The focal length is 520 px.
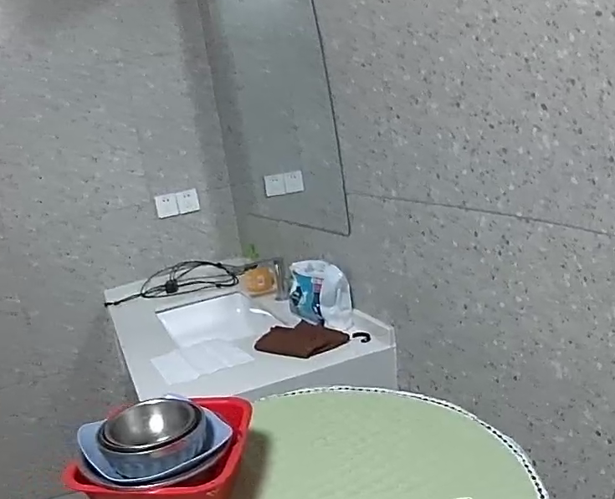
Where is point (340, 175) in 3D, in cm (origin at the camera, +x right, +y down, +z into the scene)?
(8.3, -18.6, 129.9)

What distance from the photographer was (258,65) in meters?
1.574

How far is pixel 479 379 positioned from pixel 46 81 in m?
1.728

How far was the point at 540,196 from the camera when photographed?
750 millimetres

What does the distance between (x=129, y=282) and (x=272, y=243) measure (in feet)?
1.987

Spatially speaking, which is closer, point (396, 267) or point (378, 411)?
point (378, 411)

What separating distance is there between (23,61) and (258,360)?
143.0 centimetres

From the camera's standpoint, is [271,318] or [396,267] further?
[271,318]

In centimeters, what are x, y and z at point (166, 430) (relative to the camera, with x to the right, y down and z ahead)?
(-17.6, 22.8, 61.6)

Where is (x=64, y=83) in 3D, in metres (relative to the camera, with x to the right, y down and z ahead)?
(-0.866, -0.661, 1.745)

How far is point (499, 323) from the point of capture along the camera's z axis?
88.3cm

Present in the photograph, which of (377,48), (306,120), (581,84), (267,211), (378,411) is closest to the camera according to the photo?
(581,84)

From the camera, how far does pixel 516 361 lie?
85.1cm

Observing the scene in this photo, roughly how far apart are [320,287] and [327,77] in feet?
1.757

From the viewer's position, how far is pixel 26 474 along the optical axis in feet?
6.012

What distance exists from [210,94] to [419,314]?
4.373ft

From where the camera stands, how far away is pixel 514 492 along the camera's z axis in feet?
1.804

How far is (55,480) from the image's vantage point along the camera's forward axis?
1.897 meters

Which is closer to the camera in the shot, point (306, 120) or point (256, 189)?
point (306, 120)

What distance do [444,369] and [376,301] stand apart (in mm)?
271

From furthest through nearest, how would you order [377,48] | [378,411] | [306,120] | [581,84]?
[306,120] → [377,48] → [378,411] → [581,84]

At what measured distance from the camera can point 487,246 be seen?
34.68 inches

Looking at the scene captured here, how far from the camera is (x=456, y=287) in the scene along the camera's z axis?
0.981 metres
